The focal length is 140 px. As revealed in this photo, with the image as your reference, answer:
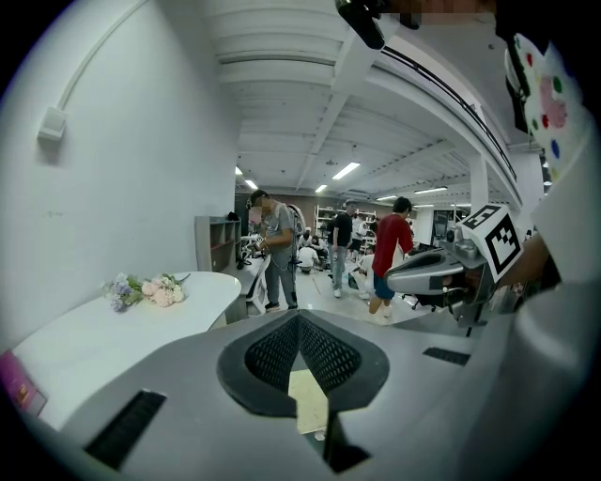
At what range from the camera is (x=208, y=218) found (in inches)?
40.38

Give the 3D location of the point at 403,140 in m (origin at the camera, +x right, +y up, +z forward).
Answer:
(2.304, 2.230, 2.339)

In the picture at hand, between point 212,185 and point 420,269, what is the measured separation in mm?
1672

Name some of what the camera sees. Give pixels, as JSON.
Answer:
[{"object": "cushion", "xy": [310, 399]}]

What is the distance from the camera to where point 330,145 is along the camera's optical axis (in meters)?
3.047

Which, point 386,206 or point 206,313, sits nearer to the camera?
point 206,313

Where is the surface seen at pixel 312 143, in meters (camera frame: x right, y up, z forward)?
(0.290, 2.289, 2.941)

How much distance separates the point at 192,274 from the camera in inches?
23.23

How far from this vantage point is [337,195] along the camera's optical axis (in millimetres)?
5609

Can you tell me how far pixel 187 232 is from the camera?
3.011ft

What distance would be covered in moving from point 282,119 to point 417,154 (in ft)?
10.992

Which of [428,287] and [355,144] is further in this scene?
[355,144]

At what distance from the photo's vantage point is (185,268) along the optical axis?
2.918 ft

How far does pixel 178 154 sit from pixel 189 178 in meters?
0.205

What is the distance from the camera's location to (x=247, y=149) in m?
3.140

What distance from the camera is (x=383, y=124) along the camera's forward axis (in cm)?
202.3

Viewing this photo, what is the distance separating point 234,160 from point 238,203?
2.645ft

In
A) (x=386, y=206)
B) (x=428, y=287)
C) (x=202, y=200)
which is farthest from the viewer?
(x=386, y=206)
